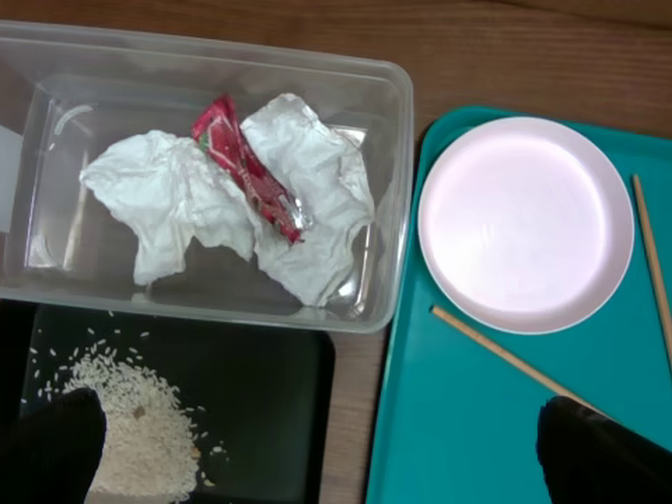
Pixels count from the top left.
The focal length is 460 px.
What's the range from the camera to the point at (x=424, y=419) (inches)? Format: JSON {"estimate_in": 15.5}
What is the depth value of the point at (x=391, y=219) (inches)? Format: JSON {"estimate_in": 12.2}
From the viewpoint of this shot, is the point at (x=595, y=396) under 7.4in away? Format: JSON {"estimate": false}
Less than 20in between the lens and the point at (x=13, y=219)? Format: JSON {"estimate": true}
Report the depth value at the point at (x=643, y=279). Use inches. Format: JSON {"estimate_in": 16.3}
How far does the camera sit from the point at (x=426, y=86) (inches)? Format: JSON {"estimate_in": 16.6}
